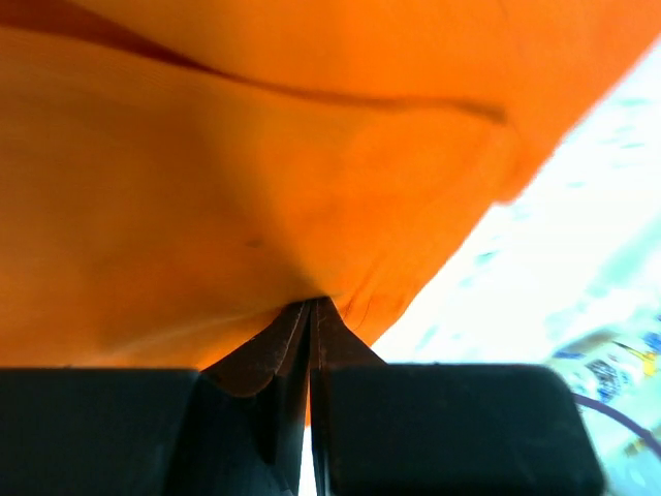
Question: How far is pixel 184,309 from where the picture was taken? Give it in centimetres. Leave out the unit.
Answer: 12

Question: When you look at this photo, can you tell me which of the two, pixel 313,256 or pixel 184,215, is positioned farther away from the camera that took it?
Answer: pixel 313,256

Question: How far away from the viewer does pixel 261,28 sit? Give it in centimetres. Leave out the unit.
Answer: 8

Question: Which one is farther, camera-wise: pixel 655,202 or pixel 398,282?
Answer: pixel 655,202

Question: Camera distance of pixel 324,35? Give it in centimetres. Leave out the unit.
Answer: 9

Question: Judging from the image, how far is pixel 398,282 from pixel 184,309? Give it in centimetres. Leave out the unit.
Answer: 9

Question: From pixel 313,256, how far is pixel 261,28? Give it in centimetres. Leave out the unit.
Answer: 7

